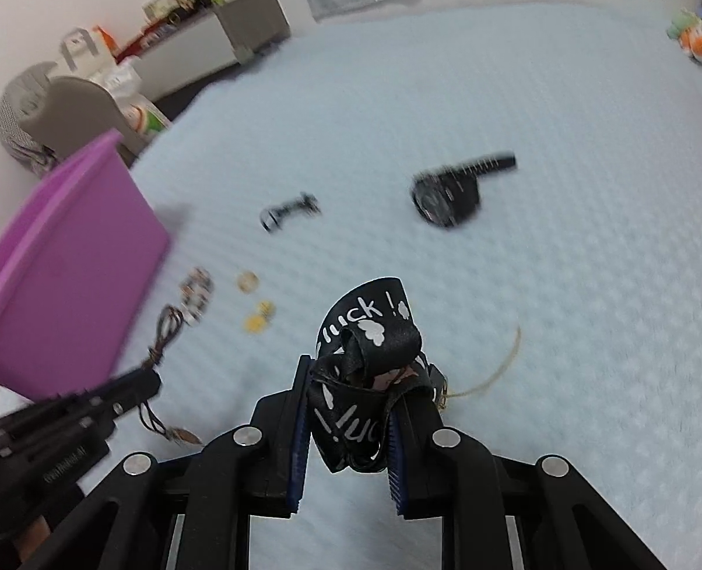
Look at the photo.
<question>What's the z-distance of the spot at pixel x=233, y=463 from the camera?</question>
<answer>~2.6 inches.</answer>
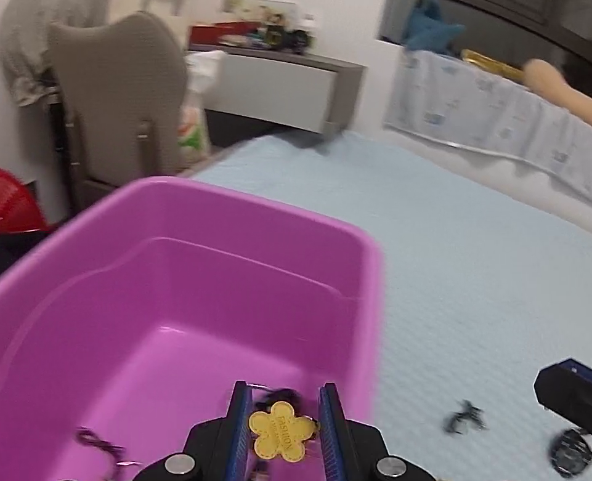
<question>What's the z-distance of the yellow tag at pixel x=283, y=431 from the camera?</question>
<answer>~4.4 inches.</answer>
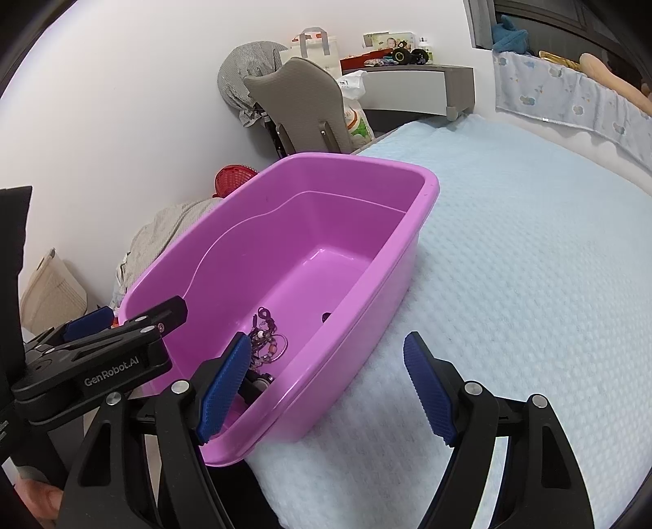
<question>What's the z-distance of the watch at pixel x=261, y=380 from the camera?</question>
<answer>~12.2 inches.</answer>
